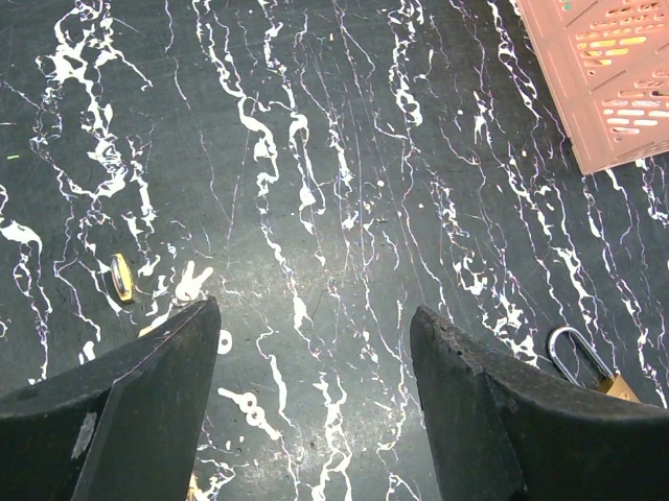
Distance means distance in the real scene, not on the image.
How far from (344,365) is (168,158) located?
247 mm

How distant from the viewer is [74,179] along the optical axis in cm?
37.2

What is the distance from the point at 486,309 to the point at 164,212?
0.331m

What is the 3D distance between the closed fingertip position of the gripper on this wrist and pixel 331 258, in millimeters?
282

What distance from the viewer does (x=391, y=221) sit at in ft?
1.502

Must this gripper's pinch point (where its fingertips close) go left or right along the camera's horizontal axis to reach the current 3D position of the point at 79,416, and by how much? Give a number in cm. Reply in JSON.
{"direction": "left", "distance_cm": 2.9}

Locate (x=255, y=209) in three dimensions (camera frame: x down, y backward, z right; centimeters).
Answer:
(-3.8, -41.6, -7.3)

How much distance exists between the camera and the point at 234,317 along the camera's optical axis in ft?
1.288

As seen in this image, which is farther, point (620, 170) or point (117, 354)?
point (620, 170)

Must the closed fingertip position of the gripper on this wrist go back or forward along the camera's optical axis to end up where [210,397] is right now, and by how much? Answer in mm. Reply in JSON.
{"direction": "forward", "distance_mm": 225}

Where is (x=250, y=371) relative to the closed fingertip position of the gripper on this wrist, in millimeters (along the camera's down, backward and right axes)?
(85, -239, -65)

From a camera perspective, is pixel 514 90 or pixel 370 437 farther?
pixel 514 90

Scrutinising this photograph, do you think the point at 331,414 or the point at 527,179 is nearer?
the point at 331,414

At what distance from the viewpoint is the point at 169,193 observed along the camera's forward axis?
1.295 feet

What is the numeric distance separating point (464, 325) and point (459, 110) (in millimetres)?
238

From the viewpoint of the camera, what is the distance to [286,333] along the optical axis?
40.4 cm

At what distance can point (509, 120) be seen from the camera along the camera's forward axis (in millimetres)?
530

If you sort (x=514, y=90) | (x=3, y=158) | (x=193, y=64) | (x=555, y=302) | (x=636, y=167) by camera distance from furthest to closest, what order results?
(x=636, y=167) > (x=514, y=90) > (x=555, y=302) > (x=193, y=64) > (x=3, y=158)

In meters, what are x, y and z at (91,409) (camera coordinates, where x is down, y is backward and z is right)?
(0.024, -0.066, -0.037)

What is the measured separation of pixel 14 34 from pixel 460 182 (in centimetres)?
44.3

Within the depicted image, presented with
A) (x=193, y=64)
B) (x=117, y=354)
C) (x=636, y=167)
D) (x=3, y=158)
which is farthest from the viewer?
(x=636, y=167)

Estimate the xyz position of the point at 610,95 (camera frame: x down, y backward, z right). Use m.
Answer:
(-0.167, -0.493, 0.297)

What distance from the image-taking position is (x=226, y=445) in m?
0.371

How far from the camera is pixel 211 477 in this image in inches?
14.29

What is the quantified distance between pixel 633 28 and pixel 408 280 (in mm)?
335

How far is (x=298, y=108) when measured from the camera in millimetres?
450

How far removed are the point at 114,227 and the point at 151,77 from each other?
0.474ft
